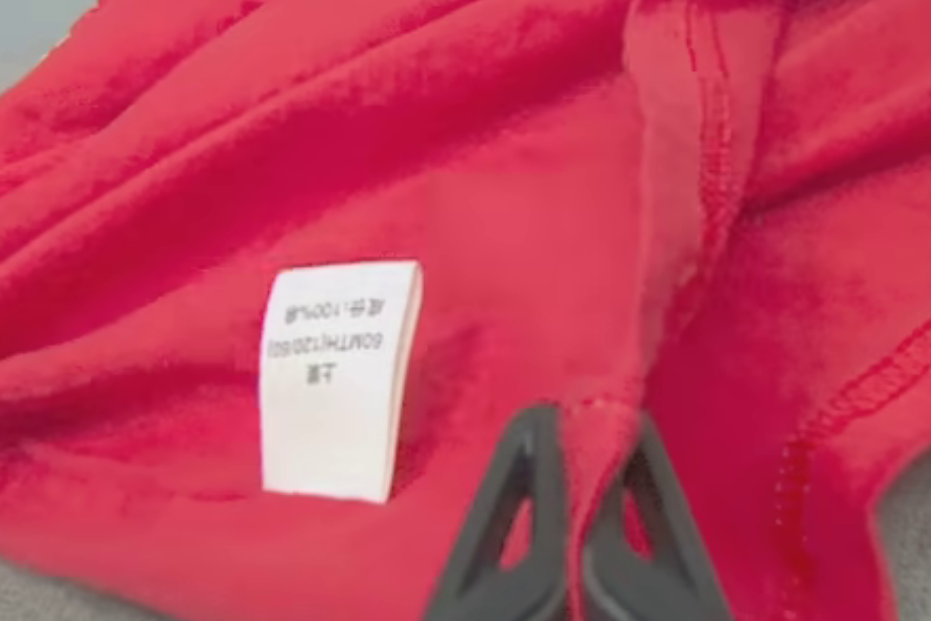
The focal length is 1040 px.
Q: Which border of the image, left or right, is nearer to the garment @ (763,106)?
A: right
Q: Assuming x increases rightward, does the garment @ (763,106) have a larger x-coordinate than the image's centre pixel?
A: yes
